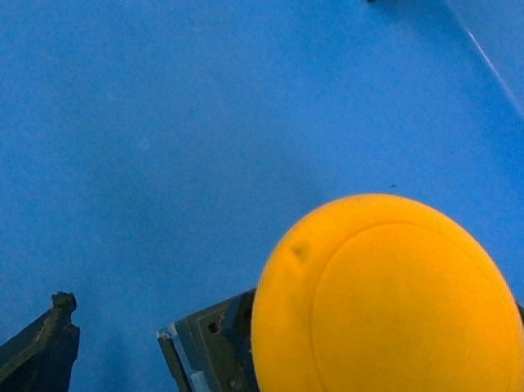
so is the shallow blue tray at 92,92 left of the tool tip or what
yes

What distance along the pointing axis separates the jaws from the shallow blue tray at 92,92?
64 mm

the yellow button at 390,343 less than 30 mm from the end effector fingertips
no

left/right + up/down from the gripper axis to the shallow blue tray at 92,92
left by 51 mm and up by 26 mm

